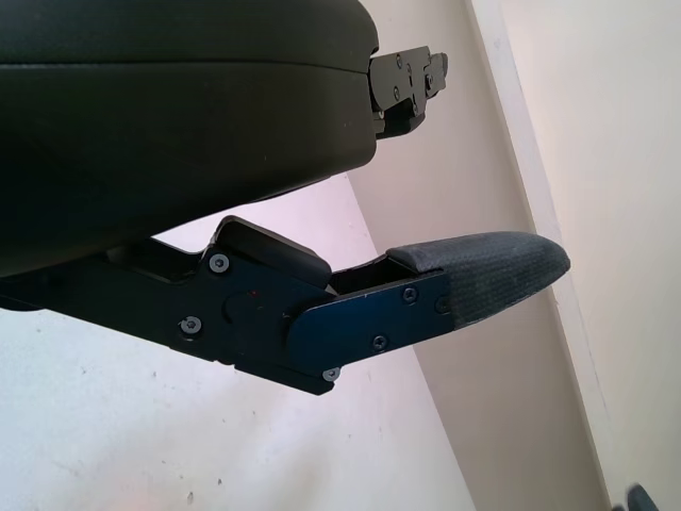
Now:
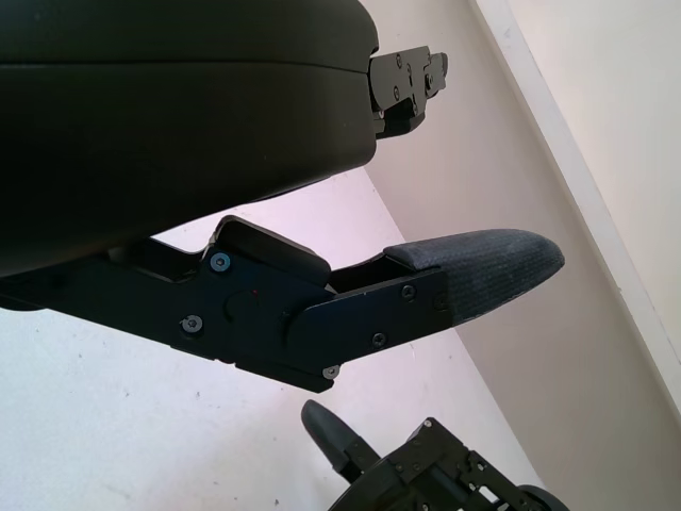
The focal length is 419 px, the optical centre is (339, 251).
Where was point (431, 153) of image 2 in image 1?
[407, 151]
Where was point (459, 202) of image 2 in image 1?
[426, 203]
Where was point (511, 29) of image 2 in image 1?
[502, 43]
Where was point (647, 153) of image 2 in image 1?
[603, 184]
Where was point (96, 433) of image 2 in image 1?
[49, 410]
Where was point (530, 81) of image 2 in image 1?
[511, 98]
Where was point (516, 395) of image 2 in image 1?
[451, 389]
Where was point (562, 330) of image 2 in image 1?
[501, 335]
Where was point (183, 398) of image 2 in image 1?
[139, 378]
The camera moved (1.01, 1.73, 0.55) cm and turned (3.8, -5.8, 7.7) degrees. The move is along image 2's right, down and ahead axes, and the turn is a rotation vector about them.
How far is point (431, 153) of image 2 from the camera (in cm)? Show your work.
Same point in image 1: (407, 151)
Lens distortion: small
With the camera's turn undone = (407, 151) rotated by (-3.8, 5.8, -7.7) degrees = (438, 167)
Shift in y = 167 - 153 = 14 px
Pixels from centre = 167 - 251 = -84 px
Depth = (focal length × move down - pixels from centre × move ahead) / shift = (419 × 1.73 - (-84) × 0.55) / 14 = (724.87 - (-46.2)) / 14 = 771.07 / 14 = 55.1 cm
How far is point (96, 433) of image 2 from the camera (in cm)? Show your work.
Same point in image 1: (49, 410)
Lens distortion: small
With the camera's turn undone = (49, 410) rotated by (-3.8, 5.8, -7.7) degrees = (125, 466)
Shift in y = 466 - 433 = 33 px
Pixels from centre = 466 - 251 = 215 px
Depth = (focal length × move down - pixels from centre × move ahead) / shift = (419 × 1.73 - 215 × 0.55) / 33 = (724.87 - 118.25) / 33 = 606.62 / 33 = 18.4 cm
